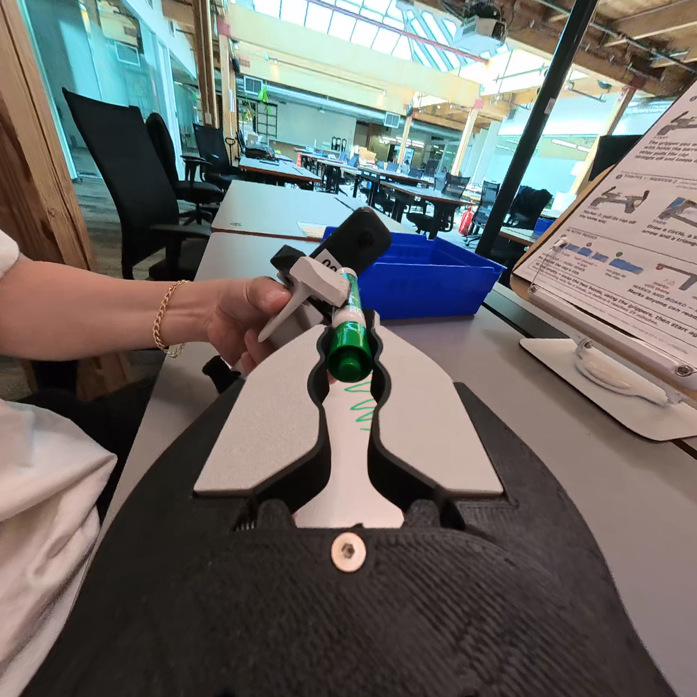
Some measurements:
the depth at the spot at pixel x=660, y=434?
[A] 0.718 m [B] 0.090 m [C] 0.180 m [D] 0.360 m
[D]

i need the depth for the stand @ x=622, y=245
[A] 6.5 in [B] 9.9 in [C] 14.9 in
[C]

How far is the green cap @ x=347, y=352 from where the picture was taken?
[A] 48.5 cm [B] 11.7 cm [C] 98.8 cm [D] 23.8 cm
[B]

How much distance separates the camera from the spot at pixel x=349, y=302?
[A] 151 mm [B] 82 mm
[A]

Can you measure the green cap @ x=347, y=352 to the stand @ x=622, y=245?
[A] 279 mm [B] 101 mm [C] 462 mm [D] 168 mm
[C]

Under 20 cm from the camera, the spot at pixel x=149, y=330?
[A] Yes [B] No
[B]

